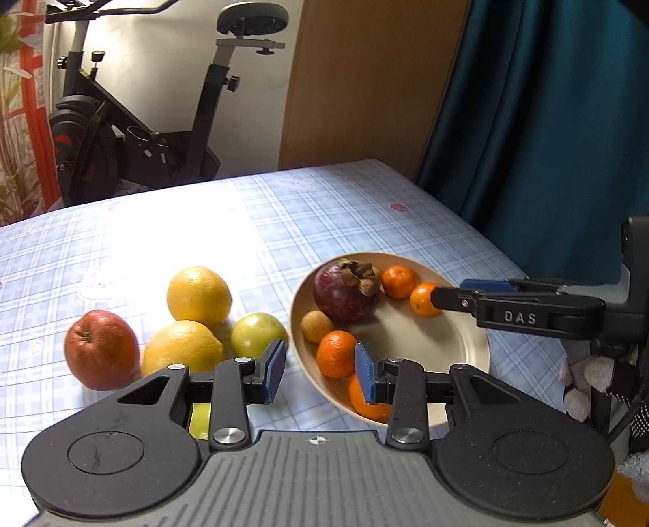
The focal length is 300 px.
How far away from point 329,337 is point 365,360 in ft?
0.381

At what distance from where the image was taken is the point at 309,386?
0.240 metres

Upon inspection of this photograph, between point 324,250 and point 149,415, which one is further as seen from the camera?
point 324,250

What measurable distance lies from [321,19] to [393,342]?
56.7cm

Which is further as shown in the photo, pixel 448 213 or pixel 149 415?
pixel 448 213

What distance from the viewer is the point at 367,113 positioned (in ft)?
1.863

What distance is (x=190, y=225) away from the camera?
366 millimetres

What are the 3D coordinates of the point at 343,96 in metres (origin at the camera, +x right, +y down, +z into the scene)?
(0.045, -0.362, 0.540)

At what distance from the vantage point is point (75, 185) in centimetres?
89.3

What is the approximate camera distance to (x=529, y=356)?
29.7 centimetres

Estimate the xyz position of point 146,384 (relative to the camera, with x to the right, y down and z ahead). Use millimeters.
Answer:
(-53, 33, 77)

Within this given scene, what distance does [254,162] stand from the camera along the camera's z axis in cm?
130.1

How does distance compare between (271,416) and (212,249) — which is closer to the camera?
(271,416)

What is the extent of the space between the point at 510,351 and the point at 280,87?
121.1 centimetres

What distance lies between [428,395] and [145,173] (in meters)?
1.169

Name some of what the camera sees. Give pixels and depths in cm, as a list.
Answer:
- exercise bike [134, 134]: 67.4 cm
- purple mangosteen [345, 292]: 25.4 cm
- beige plate [429, 348]: 28.1 cm
- red apple [101, 348]: 17.2 cm
- wooden panel [365, 81]: 51.8 cm
- green apple [257, 334]: 22.2 cm

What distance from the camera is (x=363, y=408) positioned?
0.669 feet

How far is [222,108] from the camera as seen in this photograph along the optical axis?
3.593 ft
